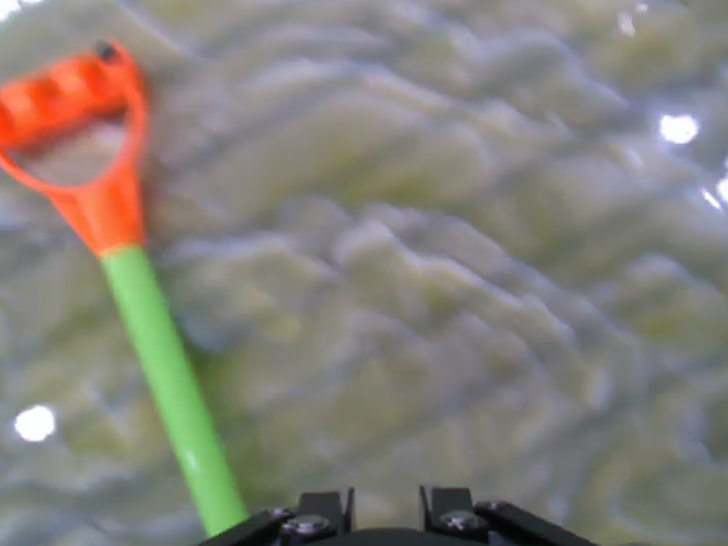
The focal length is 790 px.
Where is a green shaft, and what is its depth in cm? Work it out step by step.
Pixel: (142, 307)
Endpoints: (154, 396), (195, 380)
Apparent size = sqrt((195 - 154)**2 + (396 - 380)**2) = 44 px
Actual size ~ 2.0 cm
Distance from the camera = focal length * actual size / apparent size = 790 * 2.0 / 44 = 35.9 cm
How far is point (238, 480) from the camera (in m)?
0.39
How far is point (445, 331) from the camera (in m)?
0.39
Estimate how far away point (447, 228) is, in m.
0.38
